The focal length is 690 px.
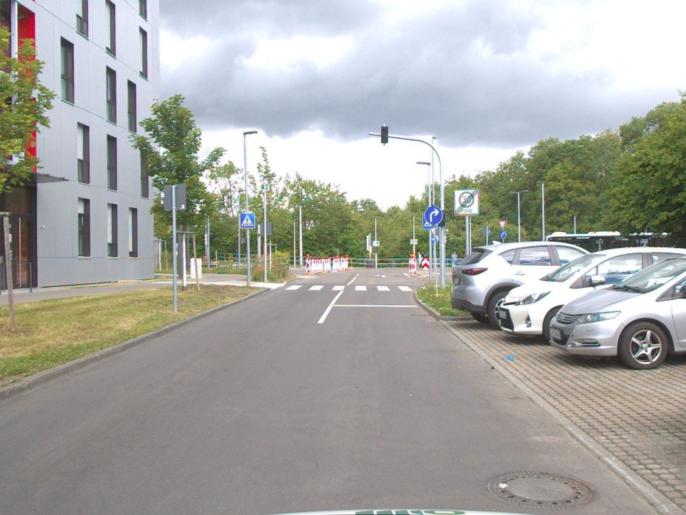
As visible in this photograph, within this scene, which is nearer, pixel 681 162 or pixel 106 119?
pixel 681 162

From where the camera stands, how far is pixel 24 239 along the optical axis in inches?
960

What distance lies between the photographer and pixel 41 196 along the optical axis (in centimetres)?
2467

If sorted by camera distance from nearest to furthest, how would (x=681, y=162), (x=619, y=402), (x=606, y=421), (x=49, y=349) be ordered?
(x=606, y=421), (x=619, y=402), (x=49, y=349), (x=681, y=162)

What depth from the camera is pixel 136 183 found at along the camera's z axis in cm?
3315

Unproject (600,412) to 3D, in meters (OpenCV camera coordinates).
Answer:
(2.43, 1.39, 6.44)

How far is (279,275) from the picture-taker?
122ft

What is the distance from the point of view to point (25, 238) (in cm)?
2416

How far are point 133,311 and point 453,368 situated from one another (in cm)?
940

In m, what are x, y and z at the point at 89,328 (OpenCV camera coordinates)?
(-4.71, 1.27, 13.15)

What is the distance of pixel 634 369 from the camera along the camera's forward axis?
862 centimetres

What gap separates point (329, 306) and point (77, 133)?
13.6m

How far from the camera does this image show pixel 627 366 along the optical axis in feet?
29.0

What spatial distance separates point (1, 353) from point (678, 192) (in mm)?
21176

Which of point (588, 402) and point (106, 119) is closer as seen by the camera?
point (588, 402)

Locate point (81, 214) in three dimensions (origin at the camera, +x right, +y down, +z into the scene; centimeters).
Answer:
(-1042, -164, 2816)

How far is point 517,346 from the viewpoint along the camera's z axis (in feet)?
36.6

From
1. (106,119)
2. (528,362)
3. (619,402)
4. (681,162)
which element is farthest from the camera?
(106,119)

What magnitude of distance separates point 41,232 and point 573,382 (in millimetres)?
21417

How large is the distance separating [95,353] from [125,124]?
23926 millimetres

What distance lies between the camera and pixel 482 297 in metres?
13.5

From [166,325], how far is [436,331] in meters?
5.43

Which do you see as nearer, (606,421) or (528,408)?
(606,421)
